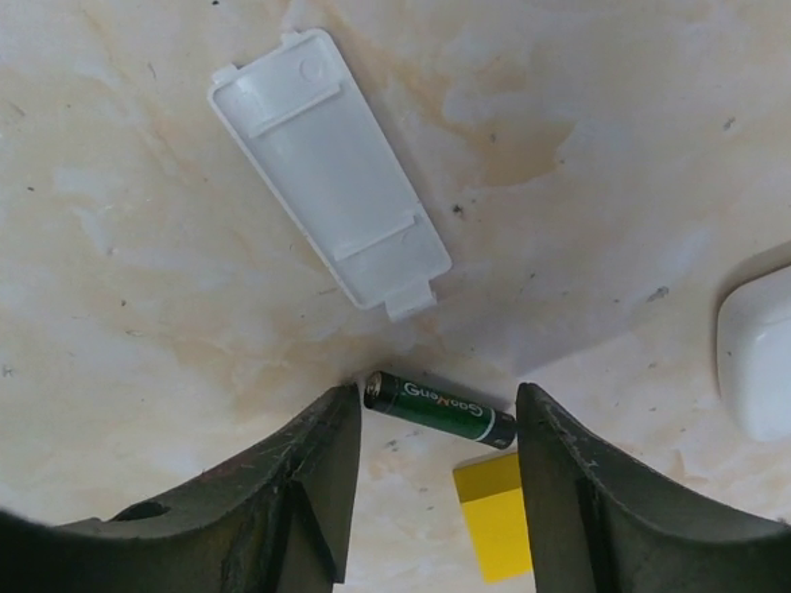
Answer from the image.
The left-right offset of the dark battery near x=403, y=399 with respect to the end effector is 0.007m left.
As far as I can tell, the dark battery near x=403, y=399 is 0.146m from the camera.
